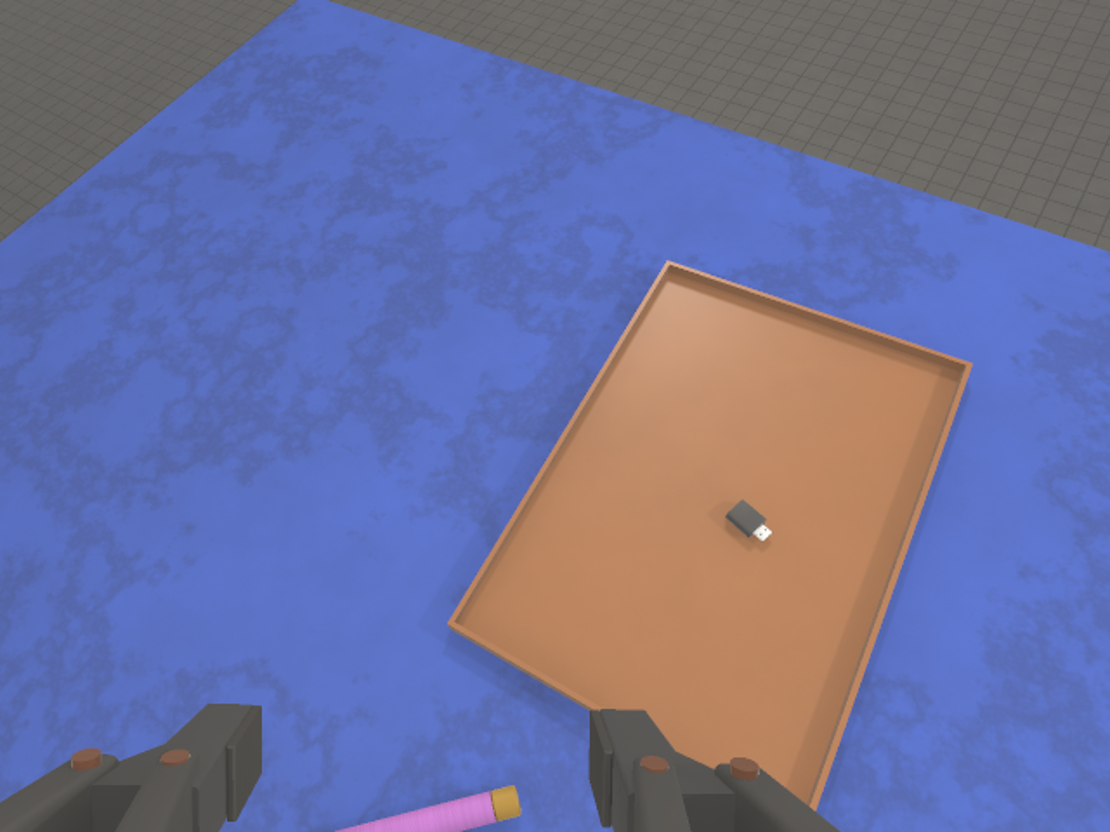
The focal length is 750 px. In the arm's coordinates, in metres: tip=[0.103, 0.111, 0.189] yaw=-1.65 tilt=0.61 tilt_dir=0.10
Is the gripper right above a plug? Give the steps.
Plug: pixel (748, 520)
Going straight down, the gripper lands at: (517, 814)
Error right in the image ≈ 0.136 m
Error up in the image ≈ 0.151 m
Image right, in the arm's axes = (cos(yaw), sin(yaw)) = (cos(-1.65), sin(-1.65)) = (-0.079, -0.997)
Image up, in the arm's axes = (-sin(yaw), cos(yaw)) = (0.997, -0.079)
Move = error right * image right + error up * image up = 0.136 * (-0.079, -0.997) + 0.151 * (0.997, -0.079) = (0.140, -0.148) m
New position = tip + move = (0.103, 0.111) + (0.140, -0.148) = (0.243, -0.037) m
Length of the move = sqrt(0.140^2 + (-0.148)^2) = 0.204 m
Lined up (within 0.02 m)? 0.204 >= 0.02, so no
